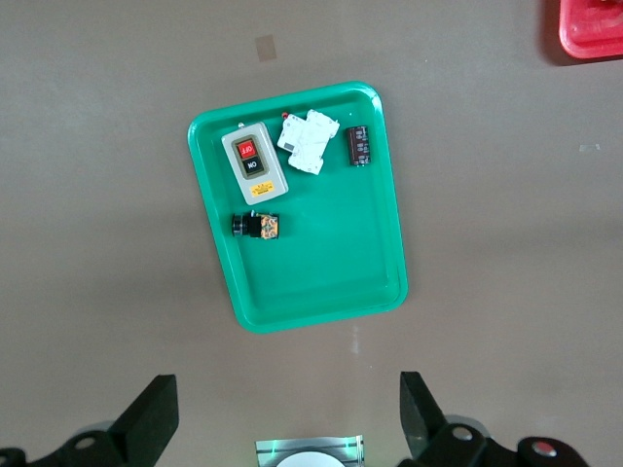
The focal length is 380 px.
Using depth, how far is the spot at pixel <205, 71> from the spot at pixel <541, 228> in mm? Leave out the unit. 534
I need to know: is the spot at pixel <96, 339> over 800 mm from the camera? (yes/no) No
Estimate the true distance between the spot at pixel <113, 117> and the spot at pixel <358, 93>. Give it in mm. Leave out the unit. 338
